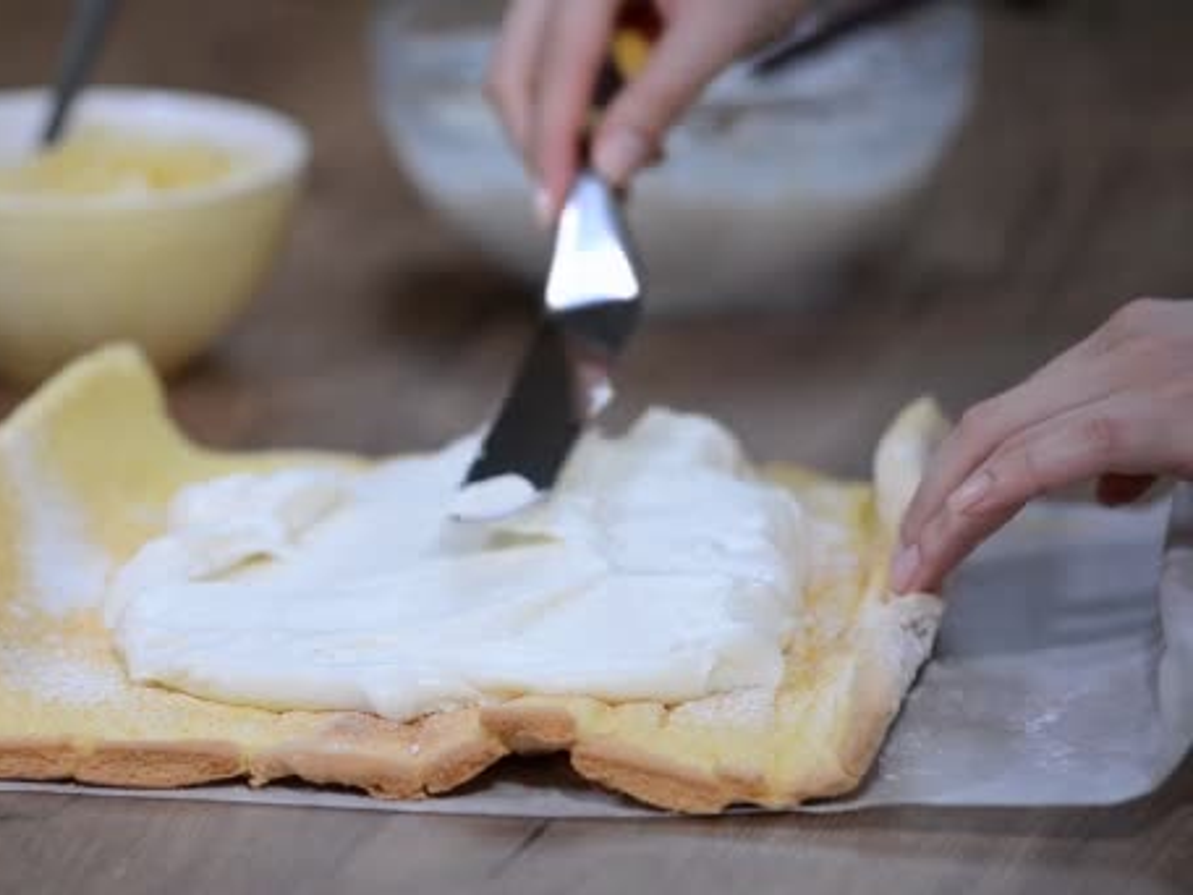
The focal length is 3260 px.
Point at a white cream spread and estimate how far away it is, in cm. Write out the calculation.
Pixel: (472, 590)
Endpoints: (105, 611), (801, 558)
Apparent size = sqrt((801 - 105)**2 + (611 - 558)**2) = 698 px
Physical size ~ 19.7 cm
Depth = focal length * physical size / apparent size = 3260 * 19.7 / 698 = 92.0 cm
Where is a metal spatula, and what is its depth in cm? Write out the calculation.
Pixel: (563, 349)
Endpoints: (501, 516), (610, 61)
Apparent size = sqrt((610 - 501)**2 + (516 - 61)**2) = 468 px
Physical size ~ 14.7 cm
Depth = focal length * physical size / apparent size = 3260 * 14.7 / 468 = 102.4 cm
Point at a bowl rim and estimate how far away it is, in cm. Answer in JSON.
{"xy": [85, 205], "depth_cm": 113.1}
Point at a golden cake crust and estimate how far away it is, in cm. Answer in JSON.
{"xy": [197, 741], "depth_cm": 87.0}
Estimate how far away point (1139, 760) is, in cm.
87.1
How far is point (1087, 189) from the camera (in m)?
1.39
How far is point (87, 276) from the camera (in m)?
1.14
